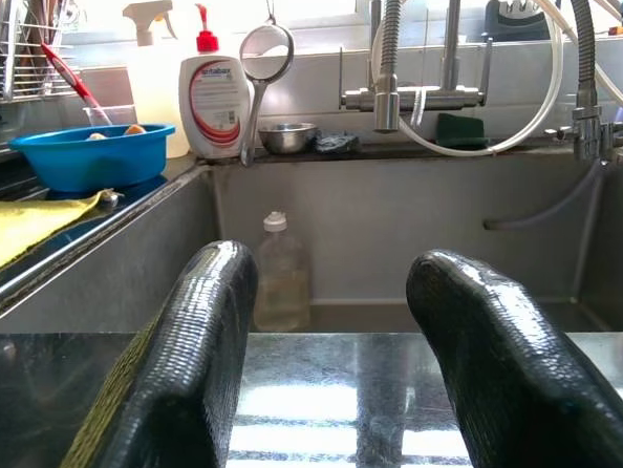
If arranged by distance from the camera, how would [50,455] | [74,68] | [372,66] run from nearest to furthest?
[50,455]
[372,66]
[74,68]

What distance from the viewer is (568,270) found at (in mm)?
586

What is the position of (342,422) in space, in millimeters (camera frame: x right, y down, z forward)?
(10, 59, 131)

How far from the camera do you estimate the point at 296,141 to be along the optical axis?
0.555m

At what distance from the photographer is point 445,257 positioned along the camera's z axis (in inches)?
3.63

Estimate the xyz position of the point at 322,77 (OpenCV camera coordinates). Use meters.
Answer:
(0.015, -0.215, 0.577)

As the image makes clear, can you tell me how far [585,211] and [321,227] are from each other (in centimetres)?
35.1

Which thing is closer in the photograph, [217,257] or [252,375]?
[217,257]

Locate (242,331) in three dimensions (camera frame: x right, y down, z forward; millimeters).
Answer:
(-14, 21, 89)

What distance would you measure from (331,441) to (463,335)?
0.069 m

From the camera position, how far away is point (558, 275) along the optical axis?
591mm

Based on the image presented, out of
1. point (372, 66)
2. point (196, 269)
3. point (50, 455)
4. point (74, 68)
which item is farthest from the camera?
point (74, 68)

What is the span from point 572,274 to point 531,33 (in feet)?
1.105

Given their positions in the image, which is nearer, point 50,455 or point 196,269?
point 196,269

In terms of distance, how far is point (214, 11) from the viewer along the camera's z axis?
539mm

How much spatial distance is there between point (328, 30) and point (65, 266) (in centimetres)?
52.8

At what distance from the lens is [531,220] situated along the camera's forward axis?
565 mm

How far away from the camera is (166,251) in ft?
1.393

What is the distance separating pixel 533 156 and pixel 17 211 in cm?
57.3

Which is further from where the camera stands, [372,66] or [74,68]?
[74,68]

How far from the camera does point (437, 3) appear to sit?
0.530 meters

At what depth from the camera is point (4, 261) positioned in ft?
0.865

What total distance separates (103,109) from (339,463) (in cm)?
58.4
